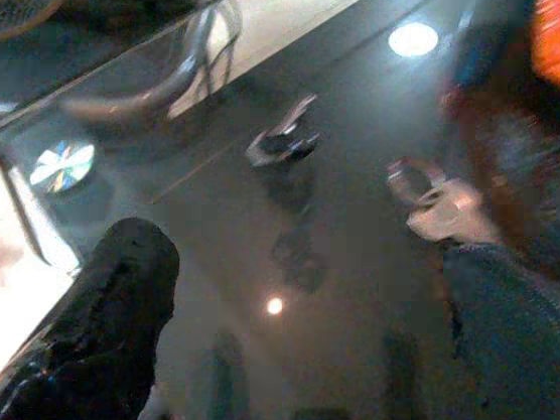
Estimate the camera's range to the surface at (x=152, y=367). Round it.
~8 centimeters
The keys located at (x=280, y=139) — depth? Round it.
~17 centimeters
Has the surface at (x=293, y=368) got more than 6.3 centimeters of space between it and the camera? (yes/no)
yes
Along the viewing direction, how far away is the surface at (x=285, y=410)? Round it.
~14 centimeters
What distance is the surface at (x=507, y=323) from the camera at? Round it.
~8 centimeters
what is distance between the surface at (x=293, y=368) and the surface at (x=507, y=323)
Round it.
~8 centimeters
